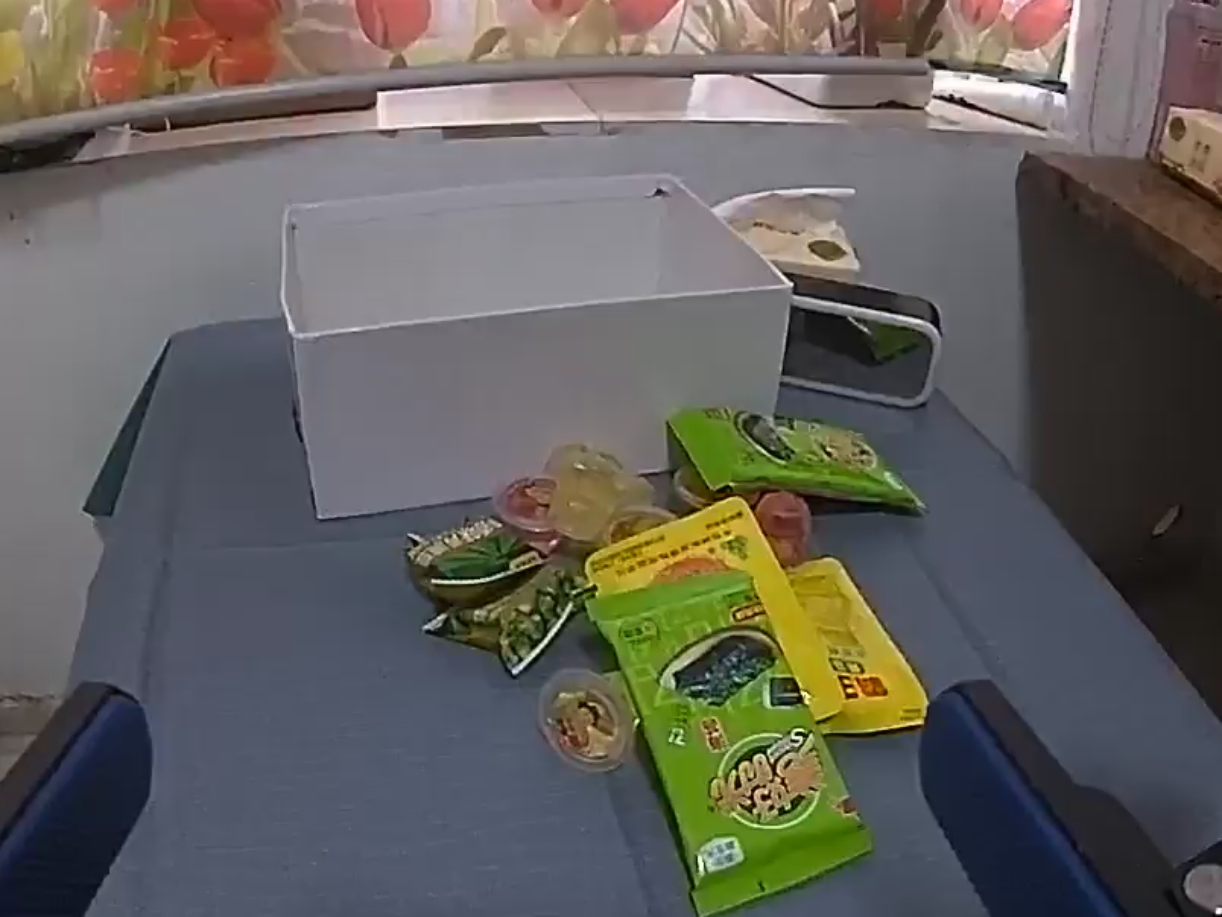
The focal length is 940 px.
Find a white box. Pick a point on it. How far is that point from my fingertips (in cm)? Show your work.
Where the fingertips would meet: at (541, 662), depth ≈ 13.1 cm
White box: at (462, 330), depth ≈ 48.8 cm
Ahead = object depth - fingertip depth = 48.8 - 13.1 = 35.7 cm
Right of the fingertips ≈ -4.2 cm
Down from the fingertips ≈ -8.1 cm
Total distance = √(ahead² + right² + down²) = √(35.7² + (-4.2)² + (-8.1)²) = 36.8 cm
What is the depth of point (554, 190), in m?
0.68
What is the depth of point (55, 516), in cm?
90.8
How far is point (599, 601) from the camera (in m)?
0.42
